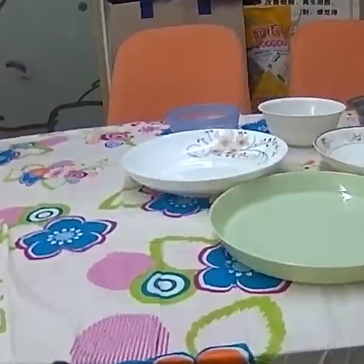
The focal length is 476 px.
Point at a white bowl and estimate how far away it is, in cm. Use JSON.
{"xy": [300, 118], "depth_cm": 57.2}
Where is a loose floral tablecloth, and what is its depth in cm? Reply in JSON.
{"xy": [107, 288], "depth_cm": 33.8}
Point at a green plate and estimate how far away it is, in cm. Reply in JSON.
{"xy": [319, 226], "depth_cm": 40.7}
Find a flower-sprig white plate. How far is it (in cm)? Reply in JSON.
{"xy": [205, 160], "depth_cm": 56.5}
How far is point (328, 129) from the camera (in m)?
0.59
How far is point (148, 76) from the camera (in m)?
1.15
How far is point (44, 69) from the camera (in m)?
1.61
